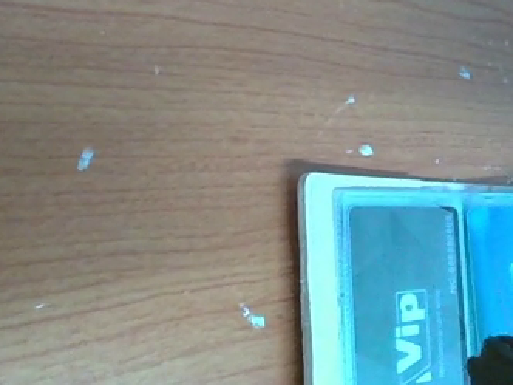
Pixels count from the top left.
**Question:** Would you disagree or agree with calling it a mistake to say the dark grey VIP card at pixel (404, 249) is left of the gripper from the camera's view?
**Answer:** agree

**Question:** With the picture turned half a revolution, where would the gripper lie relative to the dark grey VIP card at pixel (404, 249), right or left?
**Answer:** right

